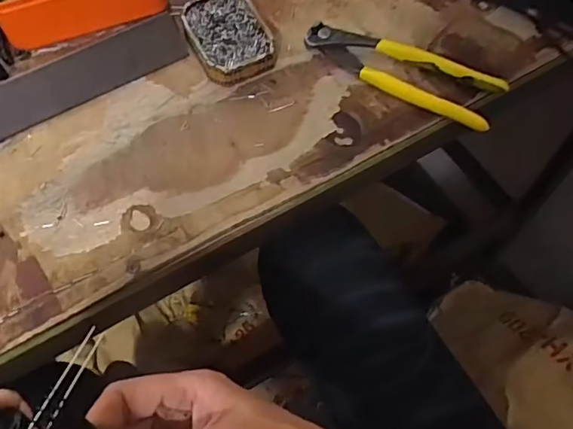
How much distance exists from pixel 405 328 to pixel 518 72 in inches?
8.93

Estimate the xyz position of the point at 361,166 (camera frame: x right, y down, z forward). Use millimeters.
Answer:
(57, -37, 402)

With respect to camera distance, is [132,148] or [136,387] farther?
[132,148]

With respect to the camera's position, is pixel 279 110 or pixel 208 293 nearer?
pixel 279 110

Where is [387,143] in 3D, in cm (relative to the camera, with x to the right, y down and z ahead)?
(7.7, -5.5, 40.5)

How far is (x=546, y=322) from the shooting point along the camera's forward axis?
0.759 m

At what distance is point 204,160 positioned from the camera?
40.6 centimetres

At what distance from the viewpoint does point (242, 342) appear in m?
1.016

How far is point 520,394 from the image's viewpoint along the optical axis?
0.729 metres

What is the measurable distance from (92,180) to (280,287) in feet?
0.573

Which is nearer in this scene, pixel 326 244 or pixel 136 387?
pixel 136 387

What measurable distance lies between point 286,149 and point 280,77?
0.236ft

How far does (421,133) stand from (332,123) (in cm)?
7.2

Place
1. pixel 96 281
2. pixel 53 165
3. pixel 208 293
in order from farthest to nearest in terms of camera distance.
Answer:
pixel 208 293
pixel 53 165
pixel 96 281

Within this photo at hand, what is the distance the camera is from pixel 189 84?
1.438 feet

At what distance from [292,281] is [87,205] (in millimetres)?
171

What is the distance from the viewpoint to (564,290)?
1.020m

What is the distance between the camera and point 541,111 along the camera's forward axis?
872mm

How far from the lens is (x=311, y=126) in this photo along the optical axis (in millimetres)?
417

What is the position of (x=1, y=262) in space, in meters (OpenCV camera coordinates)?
(-0.200, 0.034, 0.369)

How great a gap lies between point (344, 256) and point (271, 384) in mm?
665

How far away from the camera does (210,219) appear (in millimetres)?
382

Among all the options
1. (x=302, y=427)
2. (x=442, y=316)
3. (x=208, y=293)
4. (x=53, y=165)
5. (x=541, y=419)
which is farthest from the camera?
(x=208, y=293)
